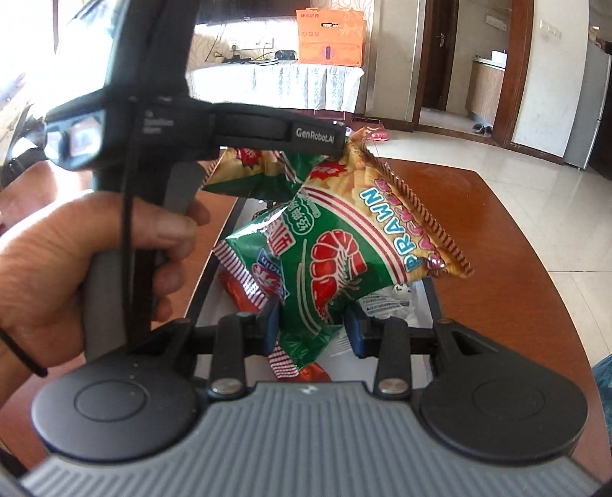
[request] I'd like the distance from the camera to the rounded brown table @ (497, 249).
[reply] 0.9 feet
[request] I'd like the distance from the camera to the spot at pixel (193, 272).
[reply] 0.8 feet
[request] I'd like the distance from the camera to the spot at pixel (410, 60).
[reply] 5.9 feet
